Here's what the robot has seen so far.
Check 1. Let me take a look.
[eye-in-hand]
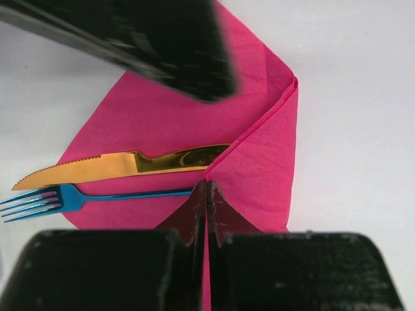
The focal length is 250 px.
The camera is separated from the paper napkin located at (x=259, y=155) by 18 centimetres.
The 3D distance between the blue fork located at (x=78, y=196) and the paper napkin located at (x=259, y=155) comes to 15 centimetres.
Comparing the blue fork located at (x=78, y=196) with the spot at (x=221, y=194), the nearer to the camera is the spot at (x=221, y=194).
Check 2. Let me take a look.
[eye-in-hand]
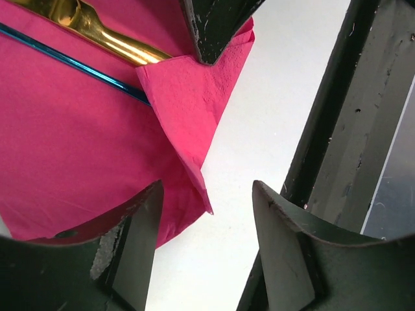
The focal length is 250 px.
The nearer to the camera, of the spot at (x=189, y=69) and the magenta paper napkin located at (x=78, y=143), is the magenta paper napkin located at (x=78, y=143).
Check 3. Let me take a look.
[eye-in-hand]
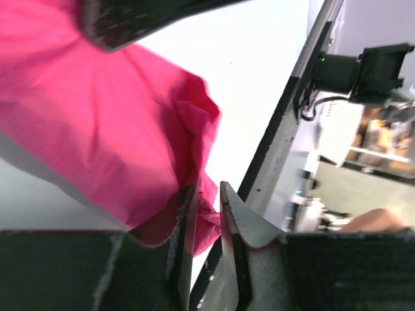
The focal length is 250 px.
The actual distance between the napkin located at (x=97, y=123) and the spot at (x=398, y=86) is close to 41 centimetres.
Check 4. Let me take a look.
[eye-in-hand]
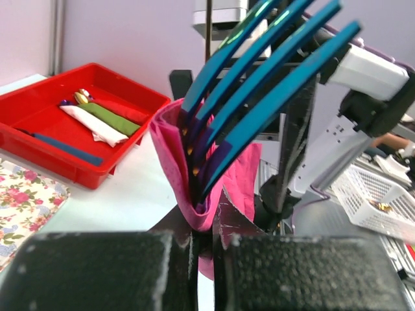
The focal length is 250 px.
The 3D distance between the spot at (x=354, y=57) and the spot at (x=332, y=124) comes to 20 centimetres.
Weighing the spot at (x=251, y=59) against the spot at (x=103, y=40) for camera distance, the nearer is the spot at (x=251, y=59).
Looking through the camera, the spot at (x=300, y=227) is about 73 centimetres away.
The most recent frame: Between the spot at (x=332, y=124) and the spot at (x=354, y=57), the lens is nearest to the spot at (x=354, y=57).
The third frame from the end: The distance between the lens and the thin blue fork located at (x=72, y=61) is 14 centimetres.
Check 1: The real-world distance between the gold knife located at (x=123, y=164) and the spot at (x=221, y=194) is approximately 10 centimetres.
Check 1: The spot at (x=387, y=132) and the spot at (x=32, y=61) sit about 26 centimetres from each other.
